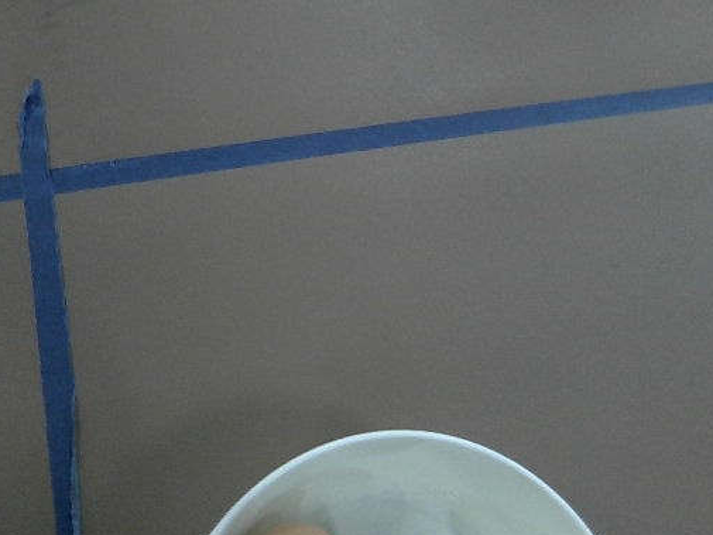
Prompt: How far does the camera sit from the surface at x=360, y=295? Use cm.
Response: 23.5 cm

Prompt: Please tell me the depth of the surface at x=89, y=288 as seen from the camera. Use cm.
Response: 21.7 cm

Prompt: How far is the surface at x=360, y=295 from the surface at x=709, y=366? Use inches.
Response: 5.2 in

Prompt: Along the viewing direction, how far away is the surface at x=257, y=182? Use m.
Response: 0.241 m

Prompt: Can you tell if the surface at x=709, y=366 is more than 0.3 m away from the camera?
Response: no

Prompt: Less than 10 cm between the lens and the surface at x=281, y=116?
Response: no

